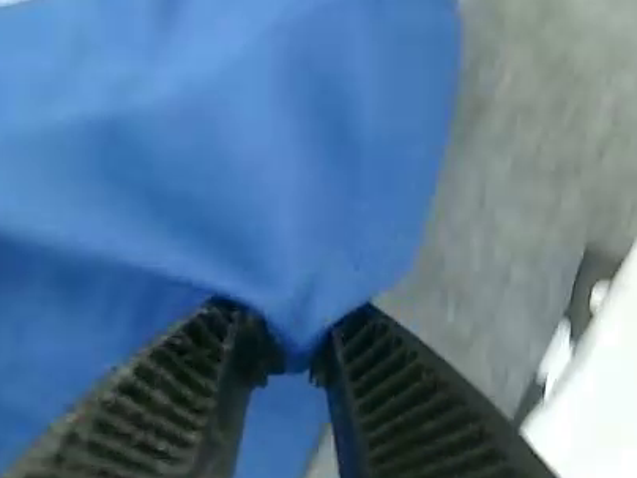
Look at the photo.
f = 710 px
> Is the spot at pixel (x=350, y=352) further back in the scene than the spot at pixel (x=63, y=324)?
no
